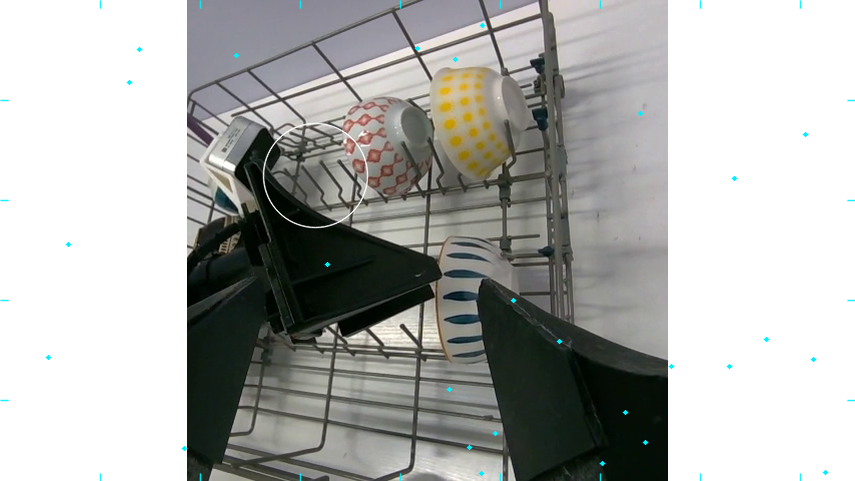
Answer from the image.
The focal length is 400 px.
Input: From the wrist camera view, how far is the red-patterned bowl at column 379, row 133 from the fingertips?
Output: 12.0 in
